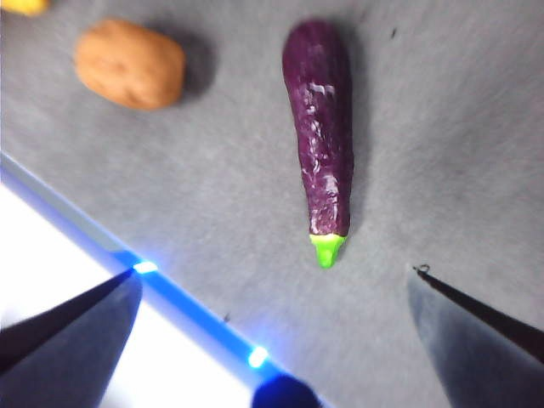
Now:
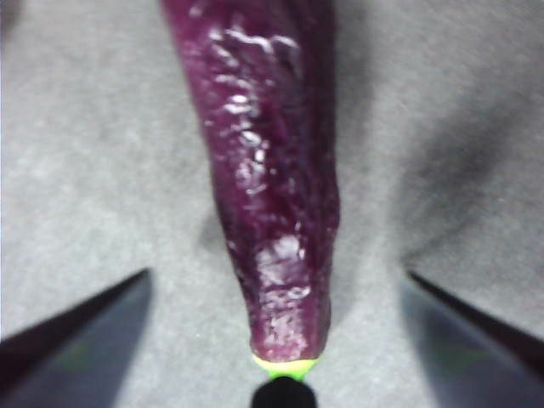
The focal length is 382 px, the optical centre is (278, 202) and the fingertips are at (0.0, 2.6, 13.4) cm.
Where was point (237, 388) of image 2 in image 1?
[298, 274]
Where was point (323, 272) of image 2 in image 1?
[344, 185]
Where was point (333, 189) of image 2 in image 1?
[350, 151]
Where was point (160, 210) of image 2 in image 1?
[266, 172]
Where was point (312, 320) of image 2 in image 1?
[339, 211]
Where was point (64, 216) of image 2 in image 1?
[217, 177]
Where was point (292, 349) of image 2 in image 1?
[329, 227]
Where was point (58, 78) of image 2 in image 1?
[225, 110]
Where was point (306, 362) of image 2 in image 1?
[336, 238]
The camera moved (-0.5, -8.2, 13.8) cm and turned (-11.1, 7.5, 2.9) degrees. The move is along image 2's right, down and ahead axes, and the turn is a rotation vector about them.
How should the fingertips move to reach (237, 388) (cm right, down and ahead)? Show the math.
In image 1: (298, 274)
Lens distortion: small
Without the rotation = (298, 274) rotated by (11.1, -7.5, -2.9) degrees = (250, 199)
Disparity in y = 199 − 388 = -189 px
Pixels from centre = 199 − 202 = -3 px
Depth = (focal length × move down − pixels from centre × move ahead) / disparity = (382 × (-8.2) − (-3) × 13.8) / (-189) = (-3132.4 − (-41.4)) / (-189) = -3091 / (-189) = 16.4 cm
Right of the camera = (x − centre x) × depth / focal length = (237 − 278) × 16.4 / 382 = -1.8 cm
Down from the camera = (y − centre y) × depth / focal length = (388 − 202) × 16.4 / 382 = 8.0 cm
Offset = (right, down, depth) − fingertips = (-1.8, 8.0, 16.4) − (0.0, 2.6, 13.4) = (-1.8, 5.4, 3.0) cm
Between the fingers? no
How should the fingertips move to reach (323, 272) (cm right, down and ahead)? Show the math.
In image 1: (344, 185)
Lens distortion: small
Without the rotation = (344, 185) rotated by (11.1, -7.5, -2.9) degrees = (292, 108)
Disparity in y = 108 − 272 = -164 px
Pixels from centre = 108 − 202 = -94 px
Depth = (focal length × move down − pixels from centre × move ahead) / disparity = (382 × (-8.2) − (-94) × 13.8) / (-164) = (-3132.4 − (-1297.2)) / (-164) = -1835.2 / (-164) = 11.2 cm
Right of the camera = (x − centre x) × depth / focal length = (323 − 278) × 11.2 / 382 = 1.3 cm
Down from the camera = (y − centre y) × depth / focal length = (272 − 202) × 11.2 / 382 = 2.1 cm
Offset = (right, down, depth) − fingertips = (1.3, 2.1, 11.2) − (0.0, 2.6, 13.4) = (1.3, -0.5, -2.2) cm
Between the fingers? maybe
